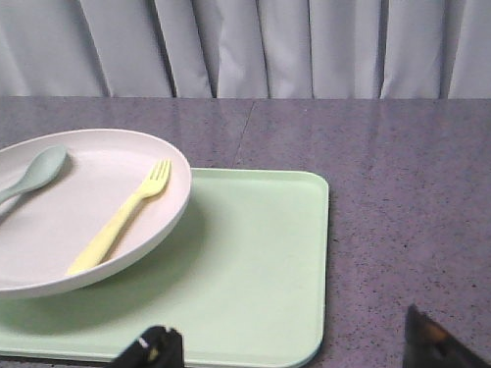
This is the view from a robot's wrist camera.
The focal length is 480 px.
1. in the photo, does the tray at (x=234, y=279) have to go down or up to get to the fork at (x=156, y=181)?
up
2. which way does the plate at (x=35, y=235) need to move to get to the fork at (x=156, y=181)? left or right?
right
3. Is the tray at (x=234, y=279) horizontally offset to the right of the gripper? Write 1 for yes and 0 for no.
0
